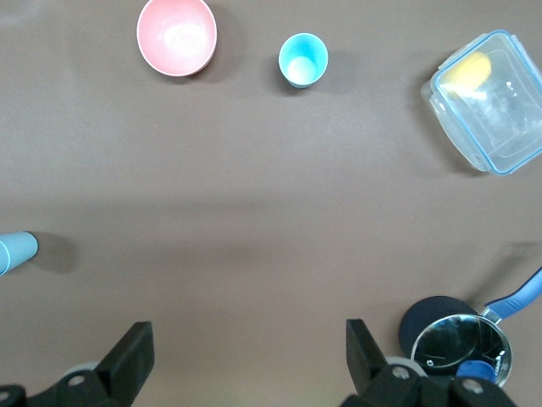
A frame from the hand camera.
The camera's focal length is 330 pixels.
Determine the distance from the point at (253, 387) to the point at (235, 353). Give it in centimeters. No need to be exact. Approx. 9 cm
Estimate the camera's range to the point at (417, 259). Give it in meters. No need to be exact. Approx. 0.62 m
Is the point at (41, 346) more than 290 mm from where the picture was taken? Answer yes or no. Yes
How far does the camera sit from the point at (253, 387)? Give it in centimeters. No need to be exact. Approx. 69 cm
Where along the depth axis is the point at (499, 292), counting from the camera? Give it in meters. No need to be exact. Approx. 0.62 m
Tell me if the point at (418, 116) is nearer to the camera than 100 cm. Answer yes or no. Yes
